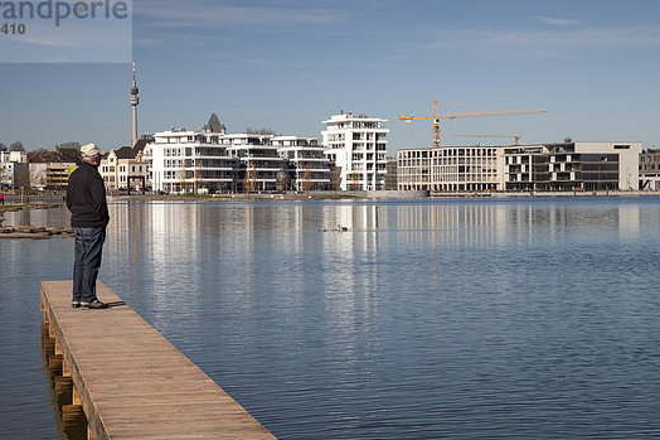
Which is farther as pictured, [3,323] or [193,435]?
[3,323]

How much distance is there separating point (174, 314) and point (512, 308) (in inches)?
421

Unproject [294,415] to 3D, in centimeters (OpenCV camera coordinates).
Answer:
(-61, 332, 1516)

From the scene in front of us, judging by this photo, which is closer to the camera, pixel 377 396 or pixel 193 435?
pixel 193 435

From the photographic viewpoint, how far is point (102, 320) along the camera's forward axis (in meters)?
19.0

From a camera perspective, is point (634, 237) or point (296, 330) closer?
point (296, 330)

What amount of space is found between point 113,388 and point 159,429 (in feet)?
7.77

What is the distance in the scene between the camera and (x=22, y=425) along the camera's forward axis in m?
14.5

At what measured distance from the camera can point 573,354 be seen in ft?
67.6

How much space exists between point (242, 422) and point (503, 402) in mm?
6785

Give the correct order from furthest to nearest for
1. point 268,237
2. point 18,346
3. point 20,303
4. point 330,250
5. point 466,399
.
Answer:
point 268,237, point 330,250, point 20,303, point 18,346, point 466,399

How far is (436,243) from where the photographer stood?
62334 mm

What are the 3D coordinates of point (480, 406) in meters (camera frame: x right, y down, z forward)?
(2.67, 3.30, 15.84)

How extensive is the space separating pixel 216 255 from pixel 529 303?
24264 mm

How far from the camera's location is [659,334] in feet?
76.6

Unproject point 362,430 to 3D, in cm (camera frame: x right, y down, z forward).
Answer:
(52, 338, 1434)

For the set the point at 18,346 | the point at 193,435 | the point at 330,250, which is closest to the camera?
the point at 193,435

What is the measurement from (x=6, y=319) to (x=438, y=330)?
12298 millimetres

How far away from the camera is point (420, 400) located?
1628 cm

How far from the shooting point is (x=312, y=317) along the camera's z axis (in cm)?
2647

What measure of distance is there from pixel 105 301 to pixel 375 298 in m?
11.5

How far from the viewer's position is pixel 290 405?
52.0 feet

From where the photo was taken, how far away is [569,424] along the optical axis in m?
14.8
